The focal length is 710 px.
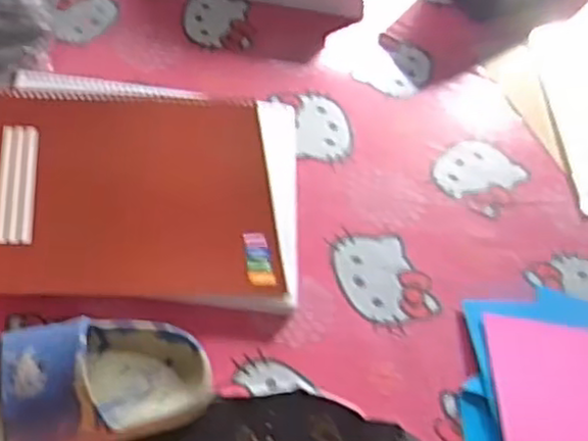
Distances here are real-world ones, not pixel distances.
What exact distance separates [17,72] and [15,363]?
0.295m

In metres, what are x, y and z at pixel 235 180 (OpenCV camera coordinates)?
(-0.051, -0.034, 0.595)

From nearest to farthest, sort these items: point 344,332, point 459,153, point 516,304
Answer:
1. point 344,332
2. point 516,304
3. point 459,153

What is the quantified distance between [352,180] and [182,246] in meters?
0.176

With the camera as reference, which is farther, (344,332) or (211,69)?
(211,69)

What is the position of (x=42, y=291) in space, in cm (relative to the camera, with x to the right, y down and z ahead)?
(-19.0, 5.5, 51.3)

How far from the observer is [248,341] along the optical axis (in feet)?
1.783

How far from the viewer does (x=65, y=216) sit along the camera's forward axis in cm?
53.9

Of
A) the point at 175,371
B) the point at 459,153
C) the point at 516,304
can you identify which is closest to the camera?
the point at 175,371

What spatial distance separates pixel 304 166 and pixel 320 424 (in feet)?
0.729

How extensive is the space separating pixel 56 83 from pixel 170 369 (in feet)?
0.934

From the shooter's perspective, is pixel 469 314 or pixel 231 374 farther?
pixel 469 314

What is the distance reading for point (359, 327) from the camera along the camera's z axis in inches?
22.57

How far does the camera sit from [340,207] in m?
0.634

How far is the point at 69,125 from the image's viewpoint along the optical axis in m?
0.582

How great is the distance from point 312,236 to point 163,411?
0.652ft

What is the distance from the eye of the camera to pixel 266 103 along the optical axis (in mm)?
666

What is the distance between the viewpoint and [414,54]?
30.03 inches

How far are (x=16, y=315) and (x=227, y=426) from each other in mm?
172

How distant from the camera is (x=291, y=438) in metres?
0.513

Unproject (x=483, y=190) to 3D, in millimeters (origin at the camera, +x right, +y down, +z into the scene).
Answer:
(161, -28, 690)

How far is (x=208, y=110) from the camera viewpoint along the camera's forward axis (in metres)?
0.633

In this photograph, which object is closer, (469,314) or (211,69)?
(469,314)
